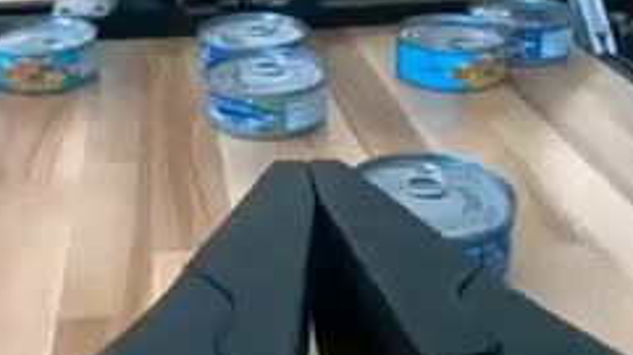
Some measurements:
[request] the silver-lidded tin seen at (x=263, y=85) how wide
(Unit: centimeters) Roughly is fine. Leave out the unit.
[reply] 8
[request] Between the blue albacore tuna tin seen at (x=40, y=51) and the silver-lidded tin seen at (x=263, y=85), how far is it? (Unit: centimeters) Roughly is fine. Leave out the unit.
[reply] 18
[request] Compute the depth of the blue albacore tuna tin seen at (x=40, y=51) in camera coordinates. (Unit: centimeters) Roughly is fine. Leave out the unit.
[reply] 64
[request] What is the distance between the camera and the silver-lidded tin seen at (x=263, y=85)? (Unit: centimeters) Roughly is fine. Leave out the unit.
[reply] 57
